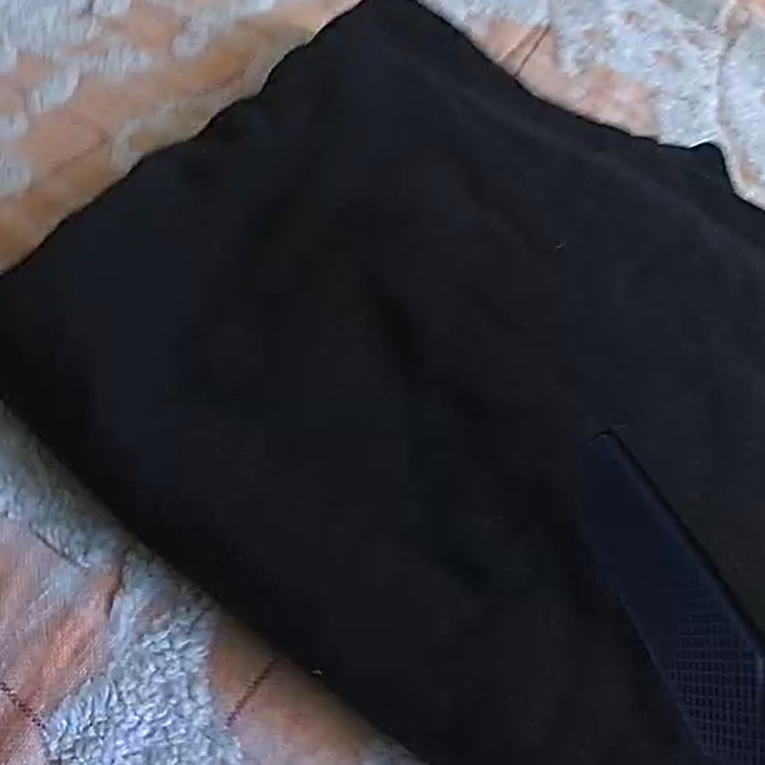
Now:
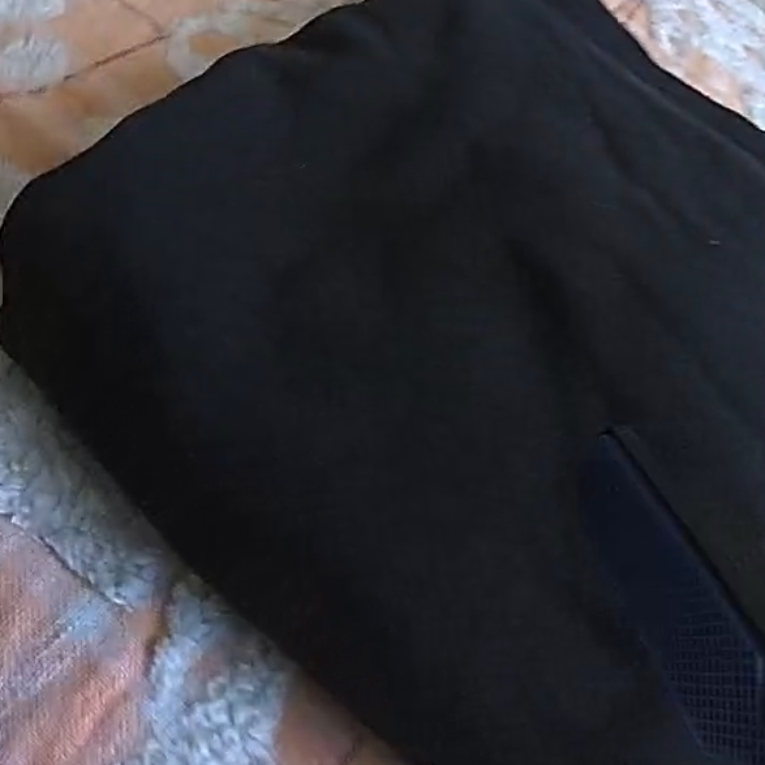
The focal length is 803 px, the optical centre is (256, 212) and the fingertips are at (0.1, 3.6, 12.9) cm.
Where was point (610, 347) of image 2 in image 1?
[451, 348]
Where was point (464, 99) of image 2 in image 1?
[335, 167]
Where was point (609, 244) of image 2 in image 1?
[457, 268]
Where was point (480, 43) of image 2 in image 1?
[353, 114]
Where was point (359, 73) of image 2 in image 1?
[247, 157]
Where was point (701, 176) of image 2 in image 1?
[559, 194]
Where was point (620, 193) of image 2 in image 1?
[475, 223]
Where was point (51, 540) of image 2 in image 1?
[37, 527]
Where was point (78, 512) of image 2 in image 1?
[56, 506]
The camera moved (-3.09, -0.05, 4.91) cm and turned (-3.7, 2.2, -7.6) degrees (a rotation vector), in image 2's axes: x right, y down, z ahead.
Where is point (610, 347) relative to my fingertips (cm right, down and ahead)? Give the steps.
In image 1: (451, 348)
Lens distortion: too large to triangulate
Estimated depth ~ 13.5 cm
Right of the camera ~ 6.5 cm
Down from the camera ~ 2.5 cm
Offset = (right, down, depth) - fingertips = (6.5, 2.5, 13.5) - (0.1, 3.6, 12.9) = (6.4, -1.1, 0.6) cm
Is that point where the fingertips would close? no
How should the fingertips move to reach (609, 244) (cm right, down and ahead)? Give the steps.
In image 1: (457, 268)
Lens distortion: too large to triangulate
Estimated depth ~ 15.3 cm
Right of the camera ~ 7.2 cm
Down from the camera ~ 0.6 cm
Offset = (right, down, depth) - fingertips = (7.2, 0.6, 15.3) - (0.1, 3.6, 12.9) = (7.1, -3.0, 2.4) cm
Is that point where the fingertips would close? no
